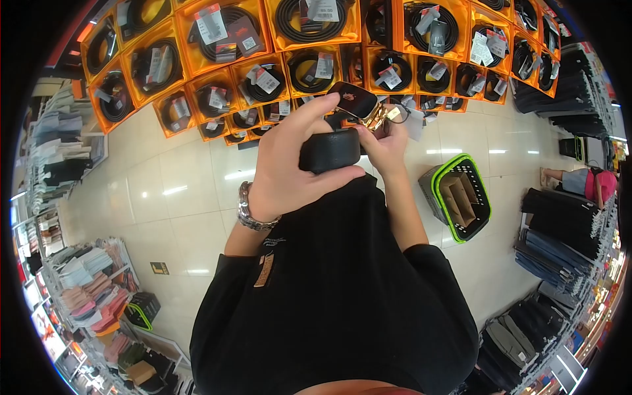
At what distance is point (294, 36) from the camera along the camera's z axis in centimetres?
24.7

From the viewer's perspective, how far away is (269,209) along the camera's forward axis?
0.208 m

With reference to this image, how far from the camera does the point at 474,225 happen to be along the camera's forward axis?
1.100m

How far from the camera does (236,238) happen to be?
1.019 feet

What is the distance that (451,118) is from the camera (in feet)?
4.273

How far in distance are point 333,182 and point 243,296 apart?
17.8 centimetres

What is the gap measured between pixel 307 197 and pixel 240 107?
19.06 inches

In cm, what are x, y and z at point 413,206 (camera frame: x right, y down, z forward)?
(16.3, 0.1, 34.7)

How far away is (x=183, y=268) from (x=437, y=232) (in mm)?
2428

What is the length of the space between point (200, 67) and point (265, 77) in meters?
0.227

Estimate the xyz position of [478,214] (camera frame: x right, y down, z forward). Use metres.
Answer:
(1.069, 0.058, 1.107)

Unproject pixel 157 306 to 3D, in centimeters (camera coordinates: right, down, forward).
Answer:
(-205.0, 123.7, 162.8)

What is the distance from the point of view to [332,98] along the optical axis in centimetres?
13.2

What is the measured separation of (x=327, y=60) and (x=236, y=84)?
26.2 centimetres

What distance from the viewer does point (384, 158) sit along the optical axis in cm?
27.4

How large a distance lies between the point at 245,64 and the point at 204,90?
143 mm

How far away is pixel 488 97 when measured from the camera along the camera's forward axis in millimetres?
484

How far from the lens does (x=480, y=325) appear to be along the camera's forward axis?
208.1 centimetres
